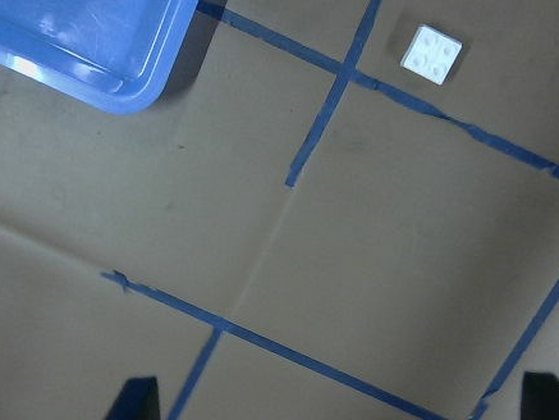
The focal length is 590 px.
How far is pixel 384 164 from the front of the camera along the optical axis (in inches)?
18.41

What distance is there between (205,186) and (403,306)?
19.5 cm

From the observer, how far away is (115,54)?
1.506 feet

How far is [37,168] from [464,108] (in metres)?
0.349

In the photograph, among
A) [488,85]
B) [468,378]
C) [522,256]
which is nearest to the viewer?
[488,85]

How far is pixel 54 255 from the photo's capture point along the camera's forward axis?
1.699 ft

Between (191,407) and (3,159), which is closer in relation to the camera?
(3,159)

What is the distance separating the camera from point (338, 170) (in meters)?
0.472

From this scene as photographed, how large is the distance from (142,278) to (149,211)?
6.1 centimetres

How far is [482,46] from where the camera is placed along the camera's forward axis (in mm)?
433

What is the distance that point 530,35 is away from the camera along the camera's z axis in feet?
1.404

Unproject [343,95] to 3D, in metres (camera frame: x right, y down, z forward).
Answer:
(0.050, -0.089, 0.454)

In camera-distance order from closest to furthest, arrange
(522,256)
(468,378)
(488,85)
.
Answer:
1. (488,85)
2. (522,256)
3. (468,378)

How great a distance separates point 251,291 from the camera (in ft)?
1.677

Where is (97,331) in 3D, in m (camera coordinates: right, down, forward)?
(-0.160, 0.106, 0.536)

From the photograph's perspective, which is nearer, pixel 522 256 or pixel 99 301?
pixel 522 256

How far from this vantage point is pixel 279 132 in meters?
0.467

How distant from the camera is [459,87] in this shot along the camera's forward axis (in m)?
0.444

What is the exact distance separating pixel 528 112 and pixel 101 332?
40.4cm

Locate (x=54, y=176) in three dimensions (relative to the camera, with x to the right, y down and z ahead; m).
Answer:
(-0.187, -0.028, 0.496)

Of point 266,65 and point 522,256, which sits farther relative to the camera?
point 522,256

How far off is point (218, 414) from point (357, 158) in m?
0.268

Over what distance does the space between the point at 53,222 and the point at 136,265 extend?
0.259 feet
